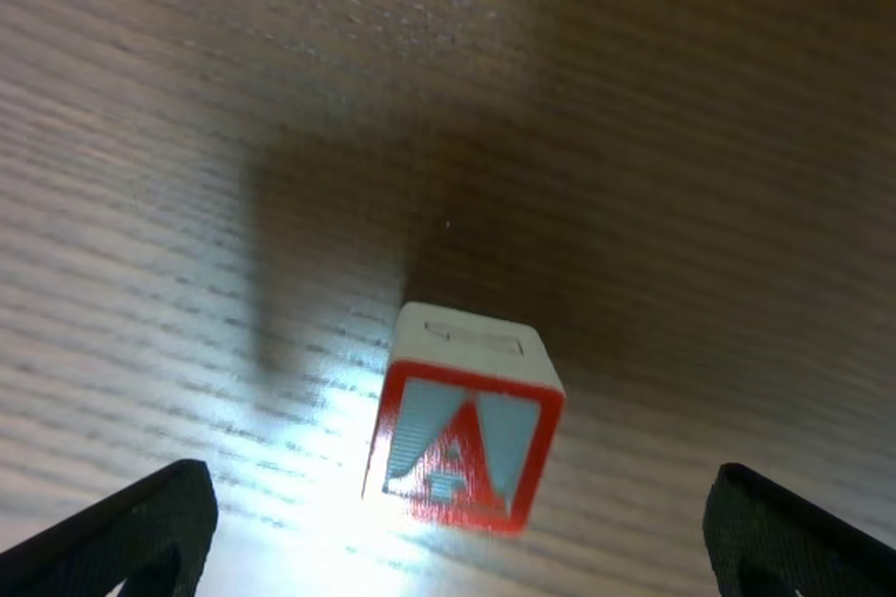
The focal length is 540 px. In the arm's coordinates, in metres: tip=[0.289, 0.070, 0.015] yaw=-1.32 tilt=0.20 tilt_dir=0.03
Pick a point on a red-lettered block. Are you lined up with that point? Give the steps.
Red-lettered block: at (472, 392)
Going straight down, the gripper lands at: (449, 490)
Gap right in the image ≈ 0.003 m
Gap up in the image ≈ 0.021 m
Image right, in the arm's axes = (cos(yaw), sin(yaw)) = (cos(-1.32), sin(-1.32)) = (0.248, -0.969)
Image up, in the arm's axes = (-sin(yaw), cos(yaw)) = (0.969, 0.248)
Move = gap right × image right + gap up × image up = 0.003 × (0.248, -0.969) + 0.021 × (0.969, 0.248) = (0.021, 0.002) m
New position = tip + move = (0.289, 0.070) + (0.021, 0.002) = (0.310, 0.072) m
Distance to move = √(0.021² + 0.002²) = 0.021 m
Lined up (within 0.02 m)? 0.021 ≥ 0.02, so no
